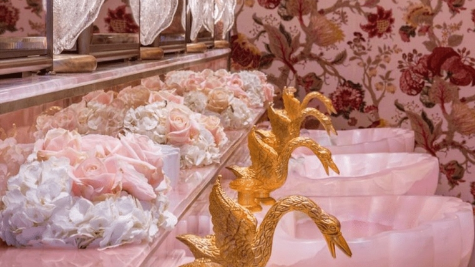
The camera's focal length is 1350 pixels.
**closer one? the backlit pink stone basin @ (377, 237) / the gold swan spout @ (251, 237)**
The gold swan spout.

**Taking pixel (13, 7) as the reference, how far behind it is pixel (381, 209) in depth? No need to be exact.**
My estimate is 0.9 metres.

**Give the 3D distance separating the gold swan spout @ (251, 237) and the backlit pink stone basin @ (377, 237). No need to be exact.**
Roughly 0.4 metres in a straight line.

